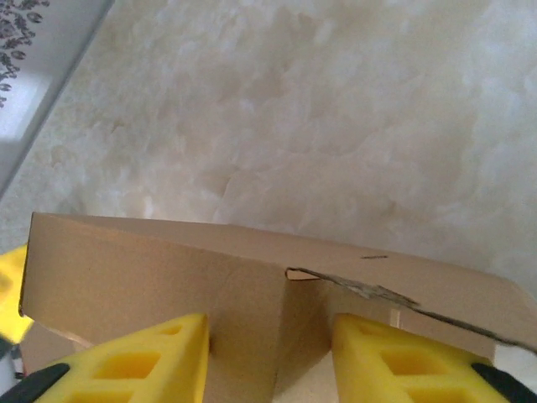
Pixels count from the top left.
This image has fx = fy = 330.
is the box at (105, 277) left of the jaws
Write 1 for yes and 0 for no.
1
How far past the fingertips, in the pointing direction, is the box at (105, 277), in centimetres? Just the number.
3.1
